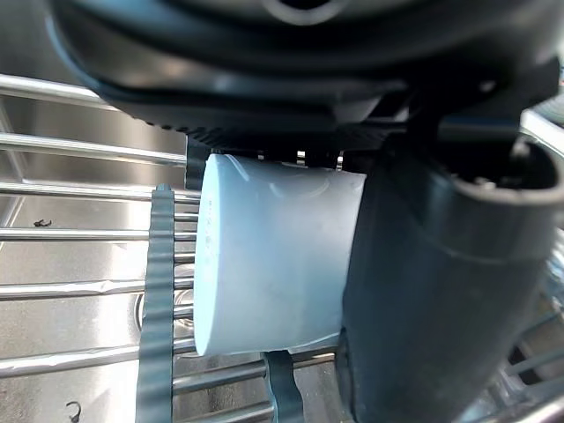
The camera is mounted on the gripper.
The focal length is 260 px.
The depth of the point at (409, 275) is 4.9 centimeters.
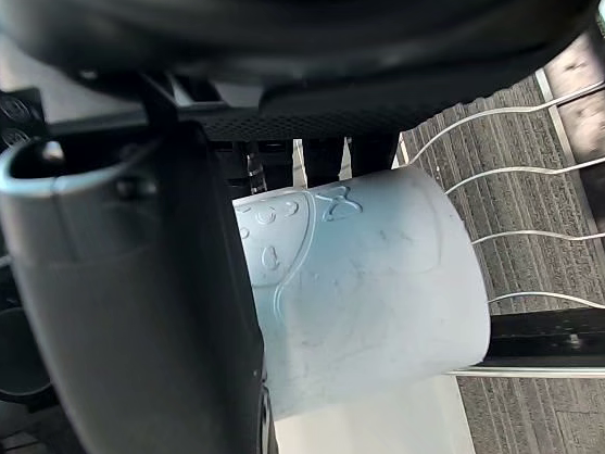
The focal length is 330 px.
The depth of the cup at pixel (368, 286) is 9.2 centimeters.
